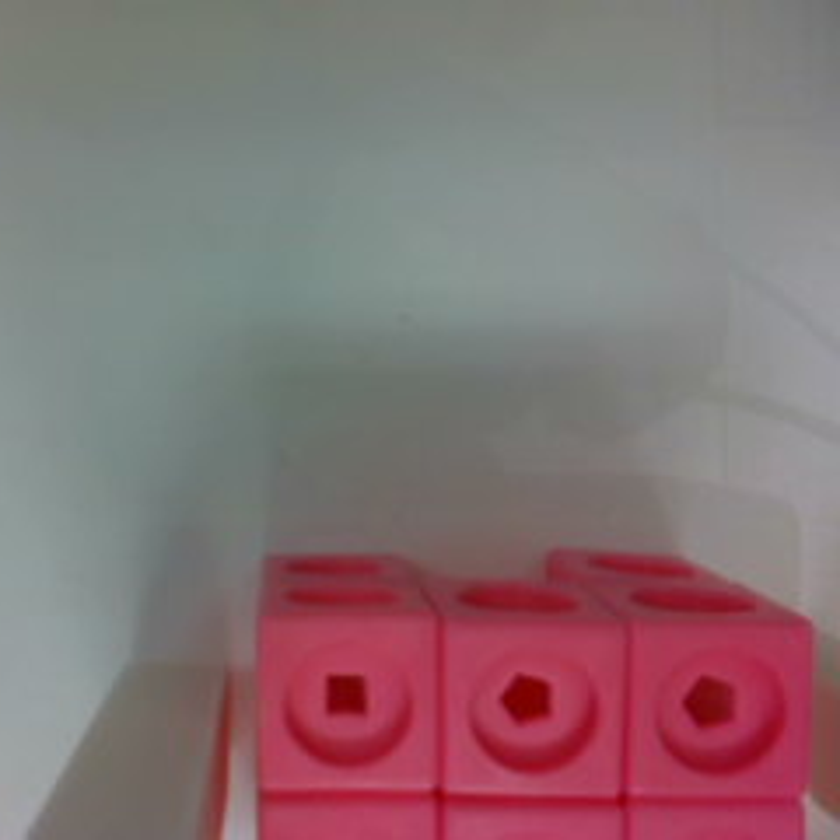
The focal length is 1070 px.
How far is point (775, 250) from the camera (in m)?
0.152
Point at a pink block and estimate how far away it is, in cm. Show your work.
Location: (533, 652)
Opposite edges: (526, 582), (526, 796)
Span in the image = 796 - 582 = 214 px
Actual span: about 2.5 cm
Distance = focal length * actual span / span in the image = 1070 * 2.5 / 214 = 12.5 cm
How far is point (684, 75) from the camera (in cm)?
15.0
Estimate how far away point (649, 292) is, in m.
0.152
